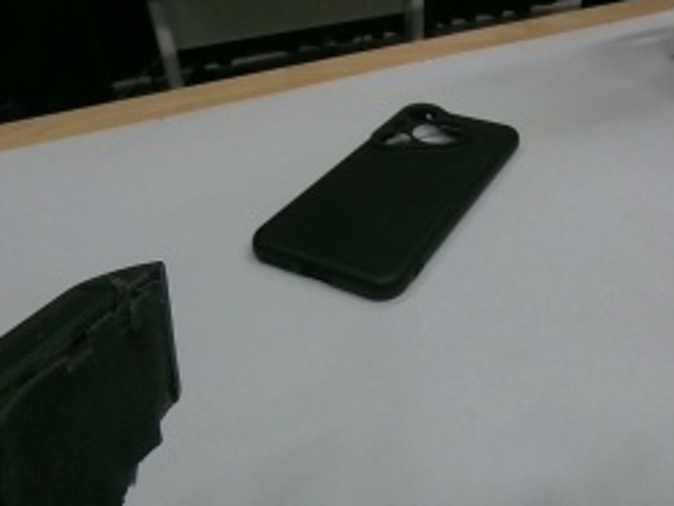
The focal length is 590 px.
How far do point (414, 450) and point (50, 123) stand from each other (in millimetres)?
386

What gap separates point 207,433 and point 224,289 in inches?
2.91

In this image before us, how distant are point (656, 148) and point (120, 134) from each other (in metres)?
0.33

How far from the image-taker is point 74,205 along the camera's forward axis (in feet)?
1.07

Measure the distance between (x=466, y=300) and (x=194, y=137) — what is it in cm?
21.7

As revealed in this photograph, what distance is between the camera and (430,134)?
347 millimetres

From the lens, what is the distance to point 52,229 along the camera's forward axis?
308 mm

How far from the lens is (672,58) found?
1.439 feet

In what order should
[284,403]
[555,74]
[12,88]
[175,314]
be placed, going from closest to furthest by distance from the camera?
[284,403] → [175,314] → [555,74] → [12,88]

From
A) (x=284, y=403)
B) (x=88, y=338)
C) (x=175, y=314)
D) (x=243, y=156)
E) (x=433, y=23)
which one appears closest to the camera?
(x=88, y=338)

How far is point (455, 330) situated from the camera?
0.23 m

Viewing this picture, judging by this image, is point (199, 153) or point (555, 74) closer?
point (199, 153)

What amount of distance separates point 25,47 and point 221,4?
19.93 inches

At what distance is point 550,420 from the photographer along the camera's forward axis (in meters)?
0.19

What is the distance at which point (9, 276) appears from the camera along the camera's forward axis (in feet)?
0.92

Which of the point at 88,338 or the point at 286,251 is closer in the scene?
the point at 88,338

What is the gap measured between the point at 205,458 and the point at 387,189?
0.515ft

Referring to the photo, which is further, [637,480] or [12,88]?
[12,88]

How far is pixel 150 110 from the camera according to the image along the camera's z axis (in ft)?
1.52

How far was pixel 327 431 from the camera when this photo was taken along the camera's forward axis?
7.75 inches

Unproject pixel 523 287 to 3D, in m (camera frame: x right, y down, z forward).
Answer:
(0.080, 0.015, 0.244)

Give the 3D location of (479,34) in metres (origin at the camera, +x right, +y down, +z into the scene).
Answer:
(0.140, -0.213, 0.566)

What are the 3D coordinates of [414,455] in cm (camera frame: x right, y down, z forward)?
(2.5, 6.5, 18.6)
